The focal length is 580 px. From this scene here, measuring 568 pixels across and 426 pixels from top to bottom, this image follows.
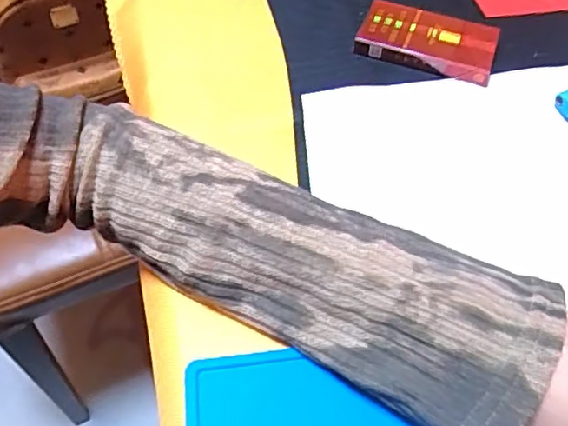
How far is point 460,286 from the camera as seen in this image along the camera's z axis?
263 millimetres

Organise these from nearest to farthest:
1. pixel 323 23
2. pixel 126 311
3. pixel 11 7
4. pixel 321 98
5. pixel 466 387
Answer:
pixel 466 387 → pixel 321 98 → pixel 323 23 → pixel 11 7 → pixel 126 311

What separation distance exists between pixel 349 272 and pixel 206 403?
0.09 m

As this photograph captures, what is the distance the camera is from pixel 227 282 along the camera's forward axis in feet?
0.95

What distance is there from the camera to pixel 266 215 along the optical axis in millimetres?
283

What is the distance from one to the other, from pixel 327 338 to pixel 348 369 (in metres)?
0.02

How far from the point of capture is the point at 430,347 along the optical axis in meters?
0.26

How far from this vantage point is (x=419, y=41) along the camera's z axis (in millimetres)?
426

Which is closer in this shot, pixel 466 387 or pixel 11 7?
pixel 466 387

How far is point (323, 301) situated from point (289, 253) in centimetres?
2.8

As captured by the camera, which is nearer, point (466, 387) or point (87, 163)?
point (466, 387)

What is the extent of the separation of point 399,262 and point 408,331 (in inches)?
1.29

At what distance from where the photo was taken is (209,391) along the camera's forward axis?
282 mm

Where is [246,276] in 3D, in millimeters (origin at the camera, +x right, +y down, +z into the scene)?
(-18, 31, 286)

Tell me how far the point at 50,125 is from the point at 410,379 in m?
0.21

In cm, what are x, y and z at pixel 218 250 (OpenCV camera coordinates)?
(-3.2, 1.8, 28.4)

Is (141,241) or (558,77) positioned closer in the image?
(141,241)

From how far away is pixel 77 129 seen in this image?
299 mm

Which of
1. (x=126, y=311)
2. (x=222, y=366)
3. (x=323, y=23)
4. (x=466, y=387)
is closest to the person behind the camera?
(x=466, y=387)

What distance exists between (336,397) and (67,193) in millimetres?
168

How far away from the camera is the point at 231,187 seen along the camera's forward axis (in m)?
0.29

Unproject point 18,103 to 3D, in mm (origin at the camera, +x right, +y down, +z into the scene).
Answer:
(-126, -52, 282)

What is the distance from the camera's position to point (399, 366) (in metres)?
0.26
